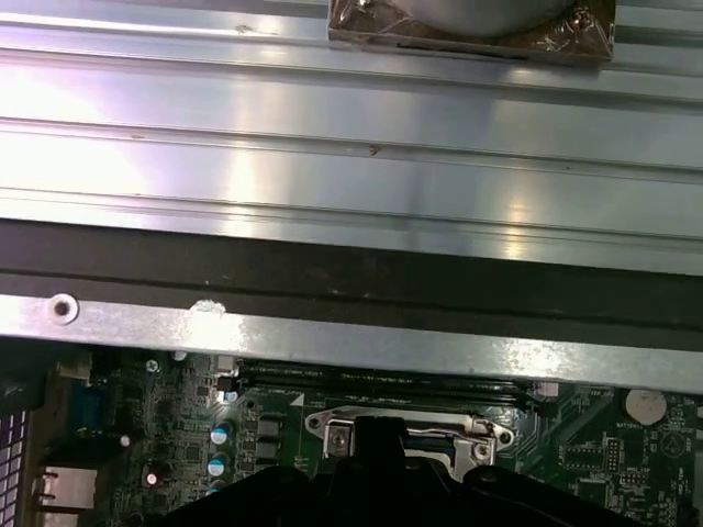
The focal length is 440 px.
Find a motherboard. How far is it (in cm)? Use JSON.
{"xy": [199, 422], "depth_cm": 21.7}
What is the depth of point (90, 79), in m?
0.241
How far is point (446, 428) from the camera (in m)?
0.214
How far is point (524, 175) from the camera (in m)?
0.251
